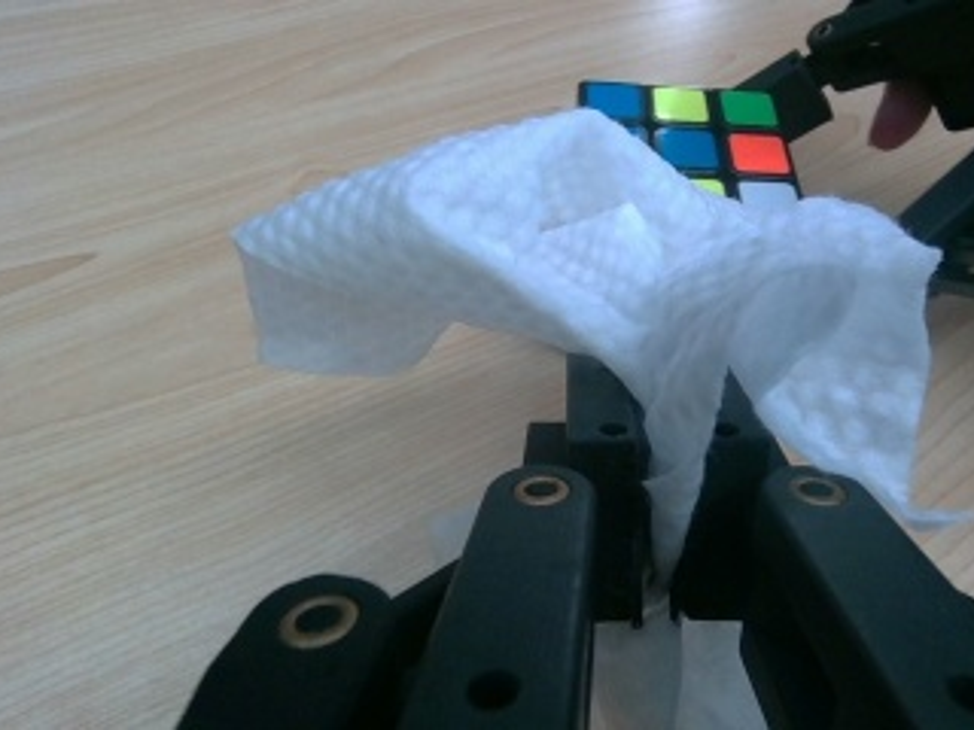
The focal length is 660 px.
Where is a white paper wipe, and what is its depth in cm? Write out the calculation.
Position in the image: (531, 232)
Edges: (267, 216), (913, 443)
Apparent size = sqrt((913 - 267)**2 + (443 - 216)**2) = 685 px
Real size ~ 10.3 cm
Distance = focal length * real size / apparent size = 660 * 10.3 / 685 = 9.9 cm
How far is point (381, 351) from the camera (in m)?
0.127
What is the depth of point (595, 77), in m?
0.292
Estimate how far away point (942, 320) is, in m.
0.222
